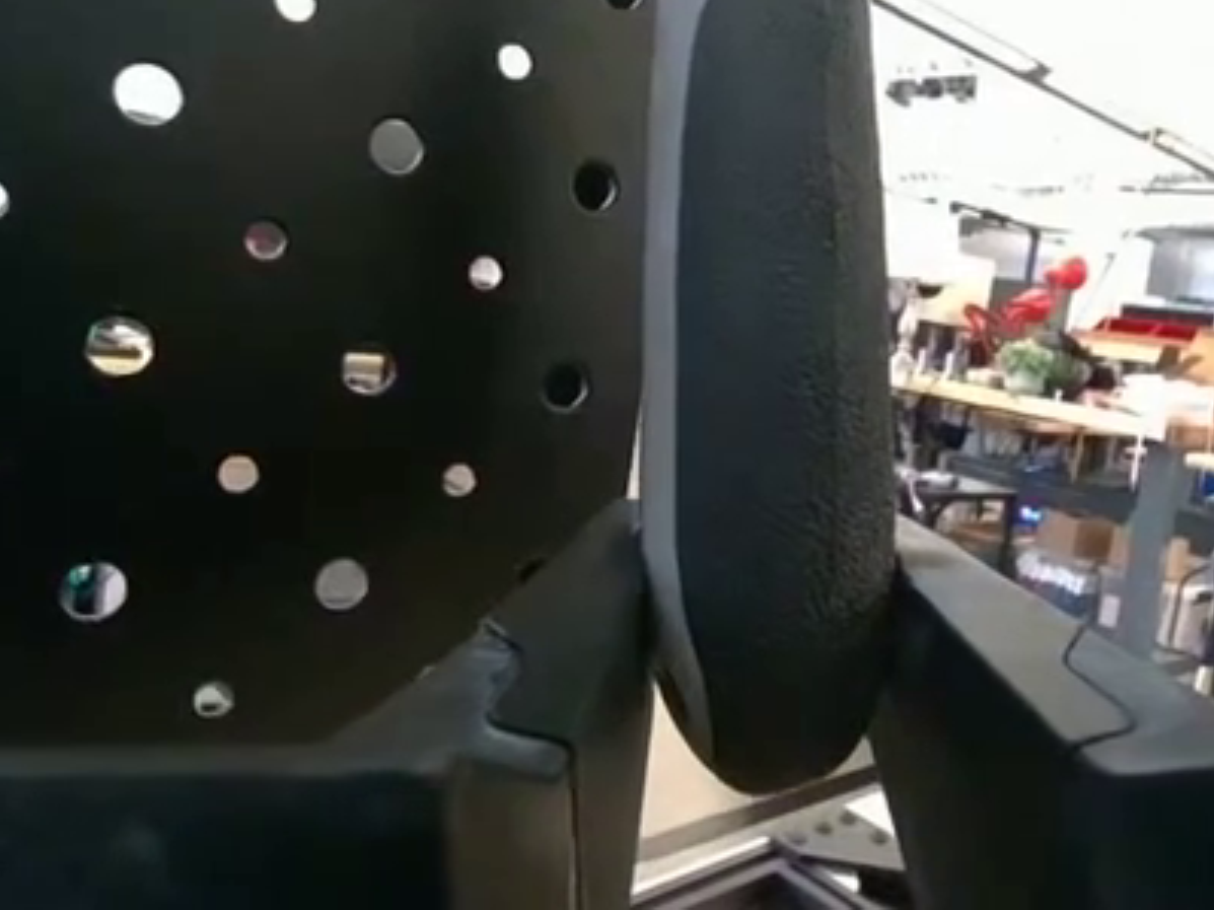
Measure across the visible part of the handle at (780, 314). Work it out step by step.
True size ≈ 2.1 cm
Edge pixels: (646, 314), (883, 314)
Apparent size = 883 - 646 = 237 px
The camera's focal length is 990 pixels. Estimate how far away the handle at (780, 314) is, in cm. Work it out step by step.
Depth = focal length * true size / apparent size = 990 * 2.1 / 237 = 8.8 cm
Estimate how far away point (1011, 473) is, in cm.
288.6
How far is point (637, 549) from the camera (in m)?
0.091
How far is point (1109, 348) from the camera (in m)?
2.815
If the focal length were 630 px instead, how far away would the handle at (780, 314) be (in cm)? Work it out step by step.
Depth = focal length * true size / apparent size = 630 * 2.1 / 237 = 5.6 cm
